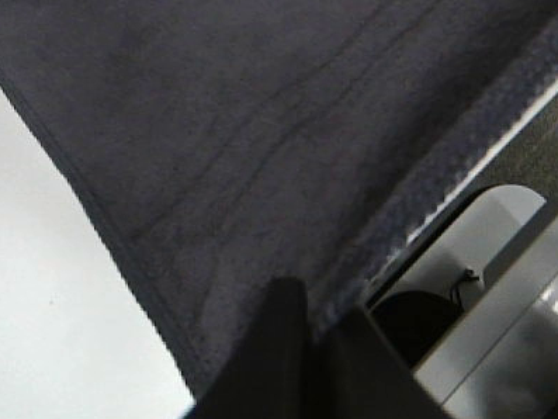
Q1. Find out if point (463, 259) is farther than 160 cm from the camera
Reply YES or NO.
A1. NO

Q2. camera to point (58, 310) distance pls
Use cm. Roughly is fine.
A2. 36

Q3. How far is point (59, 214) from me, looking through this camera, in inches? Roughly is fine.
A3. 14

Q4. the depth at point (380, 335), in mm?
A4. 98

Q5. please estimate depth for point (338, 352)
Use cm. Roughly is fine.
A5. 9

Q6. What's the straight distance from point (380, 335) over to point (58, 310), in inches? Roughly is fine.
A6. 12

